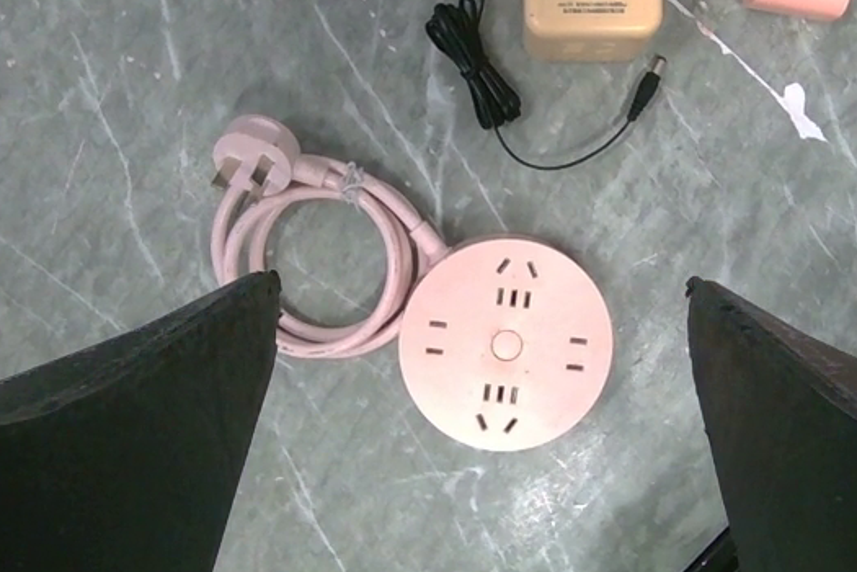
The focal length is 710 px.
(1) After the gripper moves 100 mm in its pointing direction, are the fingertips beyond the point level with the black plug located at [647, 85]? Write 1 for yes and 0 for no.
Solution: 0
(2) Hey, can you tell whether the black plug is left or right of the gripper in this picture?
Solution: Right
